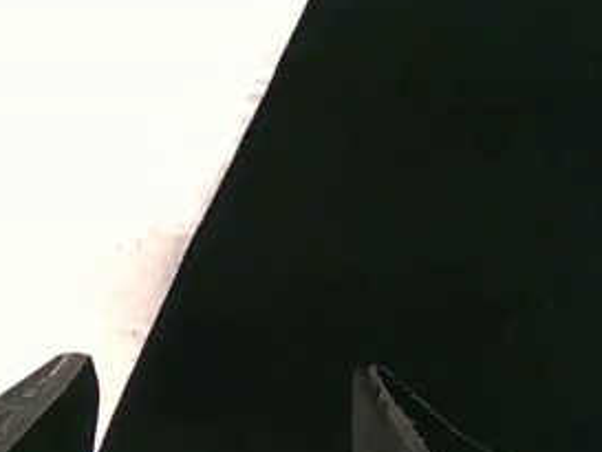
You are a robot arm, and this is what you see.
**What's the depth to the black hem located at (210, 404)? Roughly is fine. Answer in a sentence.**
The range from the camera to the black hem located at (210, 404) is 185 mm.

**What's the depth to the spot at pixel (45, 243)? Roughly is fine. Answer in a sentence.**
The range from the camera to the spot at pixel (45, 243) is 185 mm.

**What's the depth to the spot at pixel (272, 166)? Roughly is fine. Answer in a sentence.**
The range from the camera to the spot at pixel (272, 166) is 178 mm.

**What's the depth to the spot at pixel (450, 272)? Roughly is fine. Answer in a sentence.**
The range from the camera to the spot at pixel (450, 272) is 178 mm.

**What's the depth to the spot at pixel (349, 356)? Roughly is fine. Answer in a sentence.**
The range from the camera to the spot at pixel (349, 356) is 182 mm.

**What's the depth to the spot at pixel (420, 173)? Roughly is fine. Answer in a sentence.**
The range from the camera to the spot at pixel (420, 173) is 176 mm.

**From this vantage point, how far off is the spot at pixel (270, 263)? Roughly is fine. Answer in a sentence.**
Measured from the camera, the spot at pixel (270, 263) is 181 mm away.

